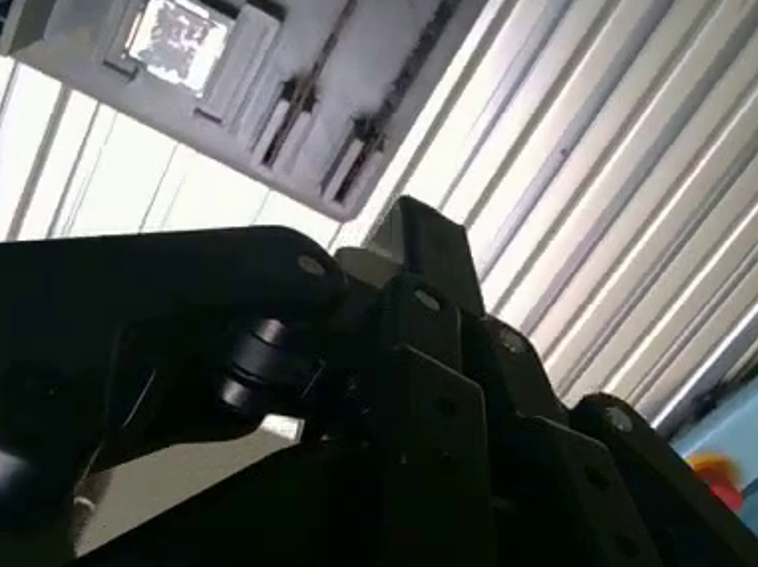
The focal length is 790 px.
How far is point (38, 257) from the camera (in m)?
0.09
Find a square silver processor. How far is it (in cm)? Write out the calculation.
Pixel: (178, 42)
Edges: (138, 20), (218, 60)
Apparent size = √((218 − 138)² + (60 − 20)²) = 89 px
True size ≈ 3.6 cm
Distance from the camera = focal length × true size ÷ apparent size = 790 × 3.6 ÷ 89 = 32.0 cm
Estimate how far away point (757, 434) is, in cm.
41.6
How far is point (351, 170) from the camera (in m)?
0.35
